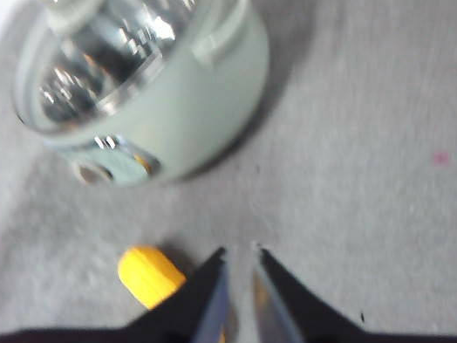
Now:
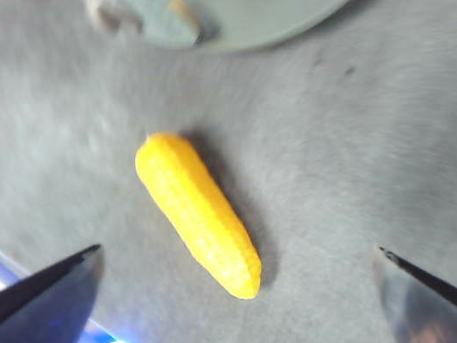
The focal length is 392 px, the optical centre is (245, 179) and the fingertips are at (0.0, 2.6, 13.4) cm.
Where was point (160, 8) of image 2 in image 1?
[117, 158]
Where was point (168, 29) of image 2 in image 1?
[127, 172]
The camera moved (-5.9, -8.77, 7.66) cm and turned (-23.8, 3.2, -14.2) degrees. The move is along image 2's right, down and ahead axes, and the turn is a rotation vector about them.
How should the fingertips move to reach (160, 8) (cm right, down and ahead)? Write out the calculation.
Match in image 1: (117, 158)
Lens distortion: small
Without the rotation = (117, 158) rotated by (23.8, -3.2, 14.2) degrees = (105, -62)
Disparity in y = -62 - 8 = -70 px
Pixels from centre = -62 - 179 = -241 px
Depth = (focal length * move down - pixels from centre * move ahead) / disparity = (392 * (-8.77) - (-241) * 7.66) / (-70) = (-3437.84 - (-1846.06)) / (-70) = -1591.78 / (-70) = 22.7 cm
Right of the camera = (x - centre x) * depth / focal length = (160 - 245) * 22.7 / 392 = -4.9 cm
Down from the camera = (y - centre y) * depth / focal length = (8 - 179) * 22.7 / 392 = -9.9 cm
Offset = (right, down, depth) - fingertips = (-4.9, -9.9, 22.7) - (0.0, 2.6, 13.4) = (-4.9, -12.5, 9.3) cm
Between the fingers? no
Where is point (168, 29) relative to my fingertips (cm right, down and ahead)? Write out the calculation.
Match in image 1: (127, 172)
Lens distortion: small
Without the rotation = (127, 172) rotated by (23.8, -3.2, 14.2) degrees = (115, -40)
Disparity in y = -40 - 29 = -69 px
Pixels from centre = -40 - 179 = -219 px
Depth = (focal length * move down - pixels from centre * move ahead) / disparity = (392 * (-8.77) - (-219) * 7.66) / (-69) = (-3437.84 - (-1677.54)) / (-69) = -1760.3 / (-69) = 25.5 cm
Right of the camera = (x - centre x) * depth / focal length = (168 - 245) * 25.5 / 392 = -5.0 cm
Down from the camera = (y - centre y) * depth / focal length = (29 - 179) * 25.5 / 392 = -9.8 cm
Offset = (right, down, depth) - fingertips = (-5.0, -9.8, 25.5) - (0.0, 2.6, 13.4) = (-5.0, -12.4, 12.1) cm
Between the fingers? no
